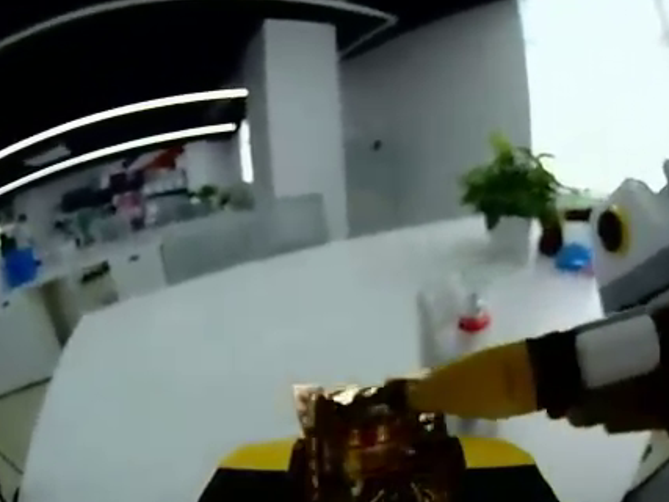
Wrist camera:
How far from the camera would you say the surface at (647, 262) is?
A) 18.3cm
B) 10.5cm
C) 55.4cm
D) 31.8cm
B
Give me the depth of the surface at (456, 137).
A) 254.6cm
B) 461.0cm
A
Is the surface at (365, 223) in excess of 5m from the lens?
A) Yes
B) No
B
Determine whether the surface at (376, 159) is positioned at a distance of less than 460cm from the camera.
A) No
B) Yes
B
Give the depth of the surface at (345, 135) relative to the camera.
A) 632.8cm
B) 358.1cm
B
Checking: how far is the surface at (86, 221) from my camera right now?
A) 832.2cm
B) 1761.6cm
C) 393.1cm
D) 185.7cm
C
